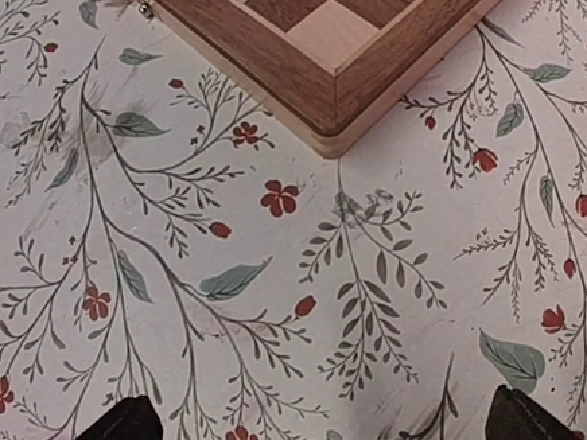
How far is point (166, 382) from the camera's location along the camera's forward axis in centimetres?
17.9

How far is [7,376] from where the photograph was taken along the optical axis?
0.186 m

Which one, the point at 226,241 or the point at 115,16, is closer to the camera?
the point at 226,241

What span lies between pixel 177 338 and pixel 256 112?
0.109m

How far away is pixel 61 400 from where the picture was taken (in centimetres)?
18.1

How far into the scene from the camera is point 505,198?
186 mm

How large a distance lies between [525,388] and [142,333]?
0.529 feet

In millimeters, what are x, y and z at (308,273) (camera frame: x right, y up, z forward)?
(6, -22, 187)

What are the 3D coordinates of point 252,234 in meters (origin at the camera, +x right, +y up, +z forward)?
(-0.017, -0.006, 0.194)

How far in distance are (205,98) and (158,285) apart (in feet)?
0.305

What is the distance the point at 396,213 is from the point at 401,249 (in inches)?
0.63

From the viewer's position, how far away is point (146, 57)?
0.759 ft

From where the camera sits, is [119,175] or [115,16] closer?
[119,175]

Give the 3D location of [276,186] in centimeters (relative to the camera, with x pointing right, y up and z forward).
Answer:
(-0.7, 1.5, 20.0)

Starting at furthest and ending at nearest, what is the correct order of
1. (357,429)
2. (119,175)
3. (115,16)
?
(115,16)
(119,175)
(357,429)

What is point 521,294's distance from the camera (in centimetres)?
17.4

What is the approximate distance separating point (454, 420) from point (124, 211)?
16.9 cm

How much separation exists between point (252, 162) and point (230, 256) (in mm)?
44

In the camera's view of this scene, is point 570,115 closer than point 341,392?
No

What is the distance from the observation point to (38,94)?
23.4 centimetres

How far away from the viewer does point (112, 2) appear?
0.250 m

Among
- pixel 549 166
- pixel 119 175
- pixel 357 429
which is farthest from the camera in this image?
pixel 119 175

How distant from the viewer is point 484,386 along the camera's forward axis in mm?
165
